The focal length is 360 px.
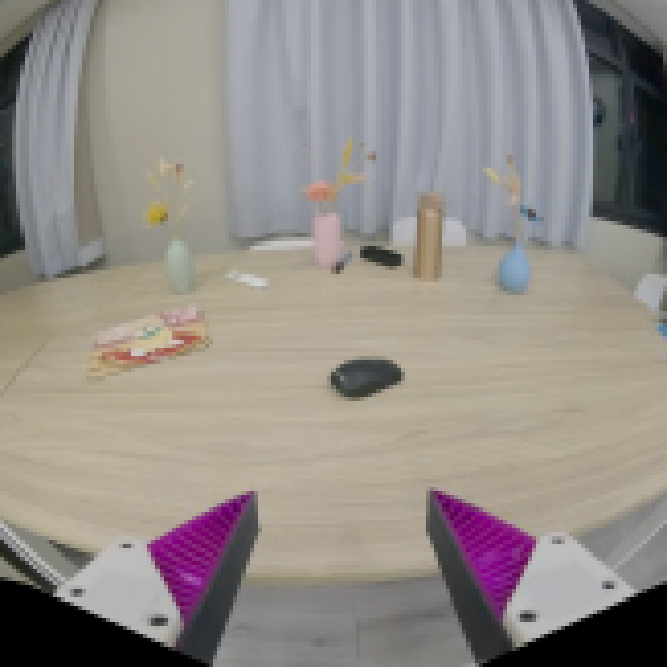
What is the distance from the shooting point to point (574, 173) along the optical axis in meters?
1.35

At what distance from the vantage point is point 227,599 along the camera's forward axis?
89mm

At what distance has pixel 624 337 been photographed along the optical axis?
0.64m

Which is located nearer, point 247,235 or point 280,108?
point 280,108

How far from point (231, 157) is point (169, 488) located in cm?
128.2

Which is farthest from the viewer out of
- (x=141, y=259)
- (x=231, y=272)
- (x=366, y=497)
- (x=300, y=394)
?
(x=141, y=259)

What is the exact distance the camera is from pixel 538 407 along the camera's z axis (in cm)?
46.4

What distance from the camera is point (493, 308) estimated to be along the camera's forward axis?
738 mm

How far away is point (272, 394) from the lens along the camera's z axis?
0.51 metres

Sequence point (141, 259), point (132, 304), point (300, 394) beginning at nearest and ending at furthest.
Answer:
1. point (300, 394)
2. point (132, 304)
3. point (141, 259)

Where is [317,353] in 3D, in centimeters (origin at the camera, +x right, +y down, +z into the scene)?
(-2.7, 3.3, 59.6)

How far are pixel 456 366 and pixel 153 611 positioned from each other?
55.7 cm

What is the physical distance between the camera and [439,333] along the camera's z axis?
25.52 inches

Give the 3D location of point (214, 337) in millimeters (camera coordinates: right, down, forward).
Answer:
(-224, 5, 653)

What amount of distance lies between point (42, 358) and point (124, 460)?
46.4 centimetres

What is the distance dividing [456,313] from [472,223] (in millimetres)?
991

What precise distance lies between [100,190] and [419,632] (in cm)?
212.7

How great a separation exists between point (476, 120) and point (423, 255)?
0.94m

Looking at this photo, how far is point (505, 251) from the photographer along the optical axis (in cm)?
113.0

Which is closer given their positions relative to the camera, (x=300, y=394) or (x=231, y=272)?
(x=300, y=394)

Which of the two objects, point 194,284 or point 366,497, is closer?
point 366,497

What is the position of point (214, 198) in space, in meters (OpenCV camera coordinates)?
(-0.509, -0.587, 1.406)

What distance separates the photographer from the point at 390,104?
4.016ft
